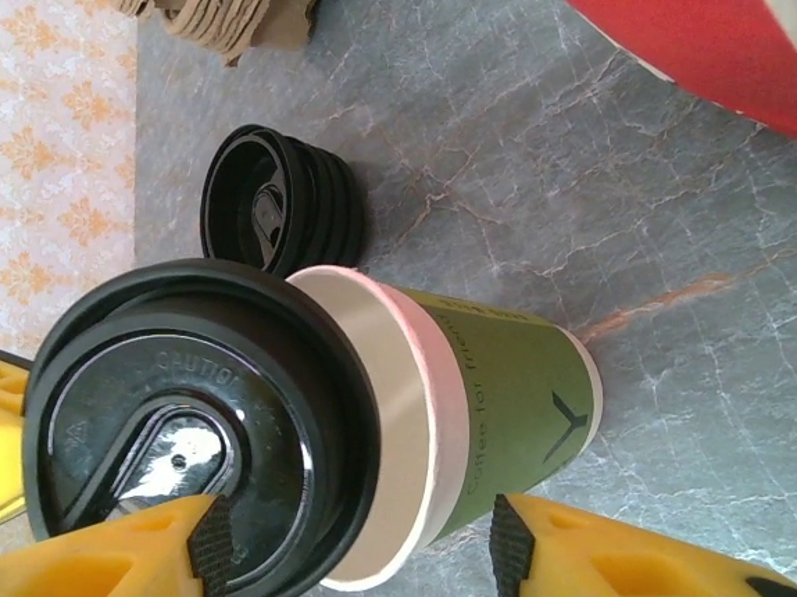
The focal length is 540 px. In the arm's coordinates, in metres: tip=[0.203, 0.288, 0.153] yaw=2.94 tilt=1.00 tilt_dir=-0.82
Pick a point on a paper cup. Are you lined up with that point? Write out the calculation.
Paper cup: at (489, 392)
Spot straight below the gripper: (686, 433)
Gap right in the picture: about -0.014 m
Gap up in the picture: about 0.018 m
Picture right, in the arm's axes = (cos(yaw), sin(yaw)) = (cos(2.94), sin(2.94)) = (-0.980, 0.200)
Picture up, in the arm's axes = (-sin(yaw), cos(yaw)) = (-0.200, -0.980)
Move = gap right * picture right + gap up * picture up = -0.014 * (-0.980, 0.200) + 0.018 * (-0.200, -0.980) = (0.010, -0.020) m
New position = tip + move = (0.203, 0.288) + (0.010, -0.020) = (0.213, 0.268) m
Length of the move = sqrt(0.010^2 + (-0.020)^2) = 0.022 m
Lined up (within 0.02 m)? 0.022 >= 0.02, so no
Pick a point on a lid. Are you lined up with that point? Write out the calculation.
Lid: at (193, 378)
Spot straight below the gripper: (686, 433)
Gap right in the picture: about -0.034 m
Gap up in the picture: about 0.023 m
Picture right, in the arm's axes = (cos(yaw), sin(yaw)) = (cos(2.94), sin(2.94)) = (-0.980, 0.200)
Picture up, in the arm's axes = (-sin(yaw), cos(yaw)) = (-0.200, -0.980)
Move = gap right * picture right + gap up * picture up = -0.034 * (-0.980, 0.200) + 0.023 * (-0.200, -0.980) = (0.029, -0.029) m
New position = tip + move = (0.203, 0.288) + (0.029, -0.029) = (0.232, 0.259) m
Length of the move = sqrt(0.029^2 + (-0.029)^2) = 0.041 m
Lined up (within 0.02 m)? 0.041 >= 0.02, so no
